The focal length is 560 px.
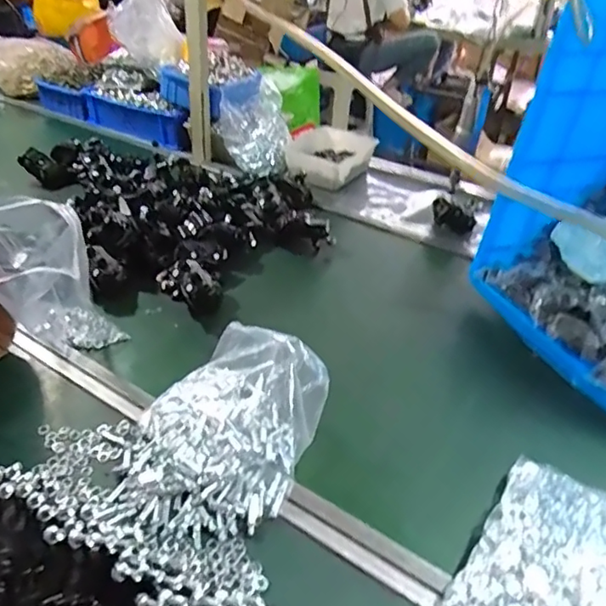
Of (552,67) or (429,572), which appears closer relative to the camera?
(429,572)

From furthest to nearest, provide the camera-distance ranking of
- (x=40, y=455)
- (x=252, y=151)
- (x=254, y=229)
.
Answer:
(x=252, y=151) → (x=254, y=229) → (x=40, y=455)

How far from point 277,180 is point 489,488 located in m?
0.720

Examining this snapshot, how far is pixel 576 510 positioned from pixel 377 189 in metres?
0.933

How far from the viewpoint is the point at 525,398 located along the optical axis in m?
0.780

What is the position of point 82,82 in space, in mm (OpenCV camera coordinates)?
(-641, -641, 1584)

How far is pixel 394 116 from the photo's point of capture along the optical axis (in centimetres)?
40.7

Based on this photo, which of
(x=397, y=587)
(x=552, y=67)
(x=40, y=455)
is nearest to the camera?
(x=397, y=587)

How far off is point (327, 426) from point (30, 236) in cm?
43.4

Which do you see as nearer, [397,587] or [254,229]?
[397,587]

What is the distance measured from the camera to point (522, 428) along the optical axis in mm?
733

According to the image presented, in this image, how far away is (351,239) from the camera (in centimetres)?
108.0

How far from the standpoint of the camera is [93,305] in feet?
2.731

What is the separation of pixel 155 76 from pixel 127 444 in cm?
108.3

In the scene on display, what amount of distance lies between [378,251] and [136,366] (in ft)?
1.697

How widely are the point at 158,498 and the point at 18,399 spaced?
0.856 ft

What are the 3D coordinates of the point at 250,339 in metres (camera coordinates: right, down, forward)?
(-0.067, 0.046, 0.709)

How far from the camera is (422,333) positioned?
87.9 centimetres

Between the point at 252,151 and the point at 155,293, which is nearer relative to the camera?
the point at 155,293

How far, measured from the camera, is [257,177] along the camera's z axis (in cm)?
116.7

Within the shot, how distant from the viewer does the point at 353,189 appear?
1.306 m

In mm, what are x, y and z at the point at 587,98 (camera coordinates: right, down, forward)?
(404, -291, 798)

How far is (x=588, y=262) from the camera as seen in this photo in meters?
0.783
